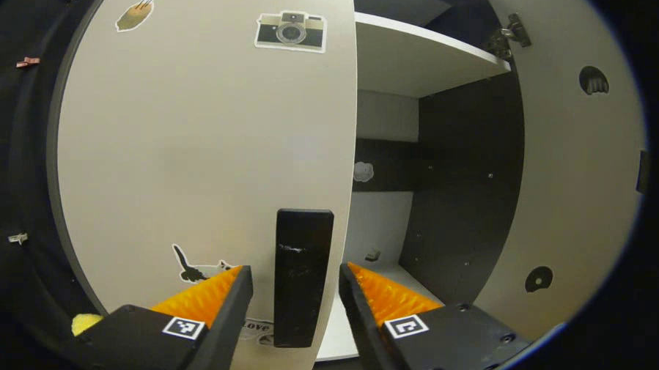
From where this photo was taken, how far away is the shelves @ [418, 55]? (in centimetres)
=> 23.1
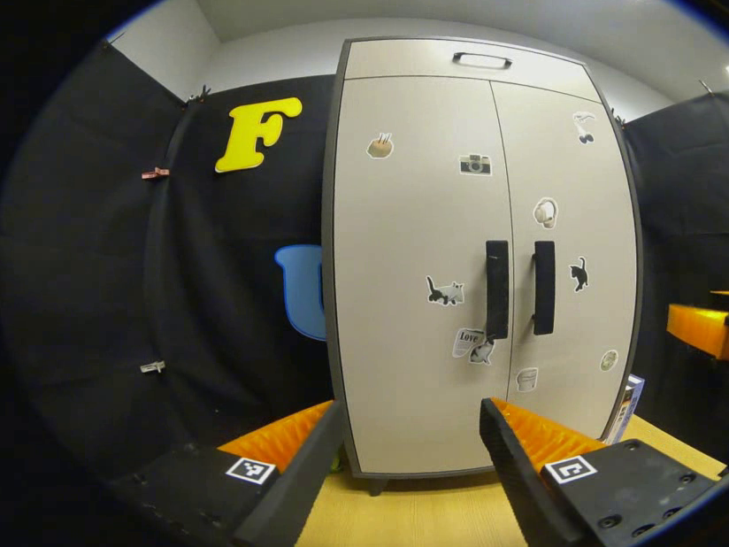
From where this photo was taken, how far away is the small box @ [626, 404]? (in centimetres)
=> 34.2
